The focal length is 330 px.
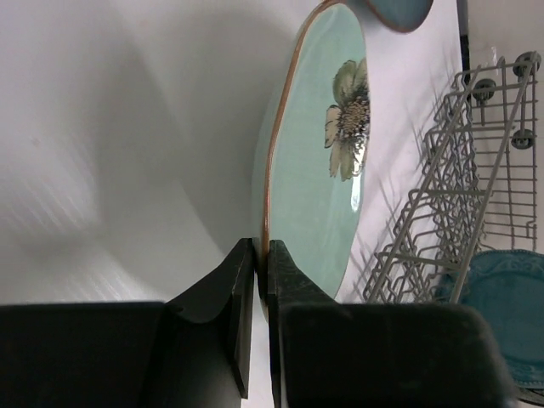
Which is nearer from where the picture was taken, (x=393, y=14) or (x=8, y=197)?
(x=8, y=197)

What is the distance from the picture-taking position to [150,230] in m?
0.17

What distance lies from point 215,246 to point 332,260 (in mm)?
97

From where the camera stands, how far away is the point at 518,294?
46.4 centimetres

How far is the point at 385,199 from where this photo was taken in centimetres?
35.4

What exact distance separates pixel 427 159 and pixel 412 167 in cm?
4.4

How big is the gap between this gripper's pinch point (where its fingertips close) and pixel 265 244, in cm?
2.3

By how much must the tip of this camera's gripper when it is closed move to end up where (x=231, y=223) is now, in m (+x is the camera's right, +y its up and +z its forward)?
(-0.020, 0.007, 0.055)

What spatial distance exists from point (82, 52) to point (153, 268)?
0.338 ft

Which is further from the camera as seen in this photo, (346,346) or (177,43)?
(177,43)

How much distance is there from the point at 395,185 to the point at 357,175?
5.18 inches

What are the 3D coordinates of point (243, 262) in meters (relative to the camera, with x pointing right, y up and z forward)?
(-0.010, -0.018, 0.111)

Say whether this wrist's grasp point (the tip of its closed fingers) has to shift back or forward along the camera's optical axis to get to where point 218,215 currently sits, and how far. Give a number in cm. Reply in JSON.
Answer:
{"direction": "forward", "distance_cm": 4.7}

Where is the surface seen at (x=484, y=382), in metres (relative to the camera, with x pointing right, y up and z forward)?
(0.018, -0.015, 0.029)

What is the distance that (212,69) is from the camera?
18.4 cm

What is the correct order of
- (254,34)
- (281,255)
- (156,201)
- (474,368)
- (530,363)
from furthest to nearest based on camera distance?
(530,363) > (254,34) > (156,201) > (281,255) > (474,368)

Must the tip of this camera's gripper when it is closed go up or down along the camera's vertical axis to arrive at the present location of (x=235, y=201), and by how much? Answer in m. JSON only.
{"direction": "up", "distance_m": 0.020}

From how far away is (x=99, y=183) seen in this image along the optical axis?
14.8cm

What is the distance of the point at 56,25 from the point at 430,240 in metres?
0.46

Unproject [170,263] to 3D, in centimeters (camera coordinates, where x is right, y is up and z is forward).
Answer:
(-5.5, -2.9, 17.7)

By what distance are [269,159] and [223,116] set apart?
70mm

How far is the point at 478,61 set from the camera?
52.8cm

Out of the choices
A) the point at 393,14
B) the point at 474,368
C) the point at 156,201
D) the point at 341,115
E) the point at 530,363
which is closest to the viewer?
the point at 474,368

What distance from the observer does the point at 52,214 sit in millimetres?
136

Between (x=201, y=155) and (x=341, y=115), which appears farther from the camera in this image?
(x=341, y=115)

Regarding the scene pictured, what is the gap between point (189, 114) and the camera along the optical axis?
17.7 cm

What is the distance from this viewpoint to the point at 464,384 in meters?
0.03
